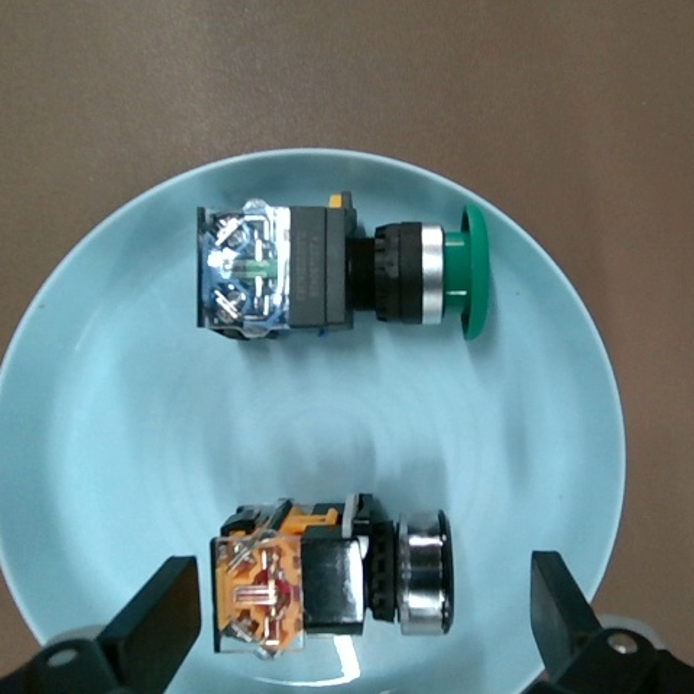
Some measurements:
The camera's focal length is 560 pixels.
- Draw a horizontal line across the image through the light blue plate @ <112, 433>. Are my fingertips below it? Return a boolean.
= true
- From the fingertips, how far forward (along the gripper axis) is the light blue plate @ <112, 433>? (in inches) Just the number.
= 0.5
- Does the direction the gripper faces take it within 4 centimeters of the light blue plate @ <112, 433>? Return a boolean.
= false
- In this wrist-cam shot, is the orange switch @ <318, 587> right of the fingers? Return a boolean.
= false
